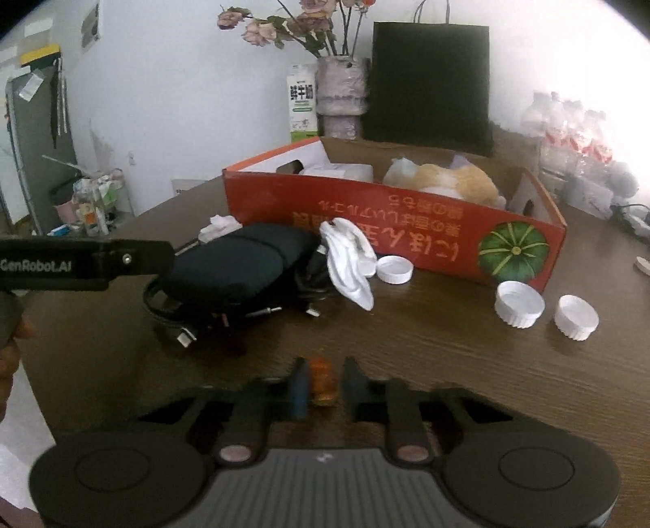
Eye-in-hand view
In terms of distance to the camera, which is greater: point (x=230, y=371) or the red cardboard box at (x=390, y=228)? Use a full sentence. Comparing the red cardboard box at (x=390, y=228) and point (x=230, y=371), the more distant object is the red cardboard box at (x=390, y=228).
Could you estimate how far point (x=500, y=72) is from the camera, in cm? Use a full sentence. From the viewpoint of this photo, point (x=500, y=72) is 45.1 cm away.
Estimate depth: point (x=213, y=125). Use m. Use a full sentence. From the viewpoint of this photo, point (x=213, y=125) is 0.924 m away.
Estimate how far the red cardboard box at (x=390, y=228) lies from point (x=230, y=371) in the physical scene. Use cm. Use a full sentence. The distance from point (x=230, y=371) to the red cardboard box at (x=390, y=228) is 16.6 cm.
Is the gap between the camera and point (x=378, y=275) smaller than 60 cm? Yes
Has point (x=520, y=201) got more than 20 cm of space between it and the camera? Yes
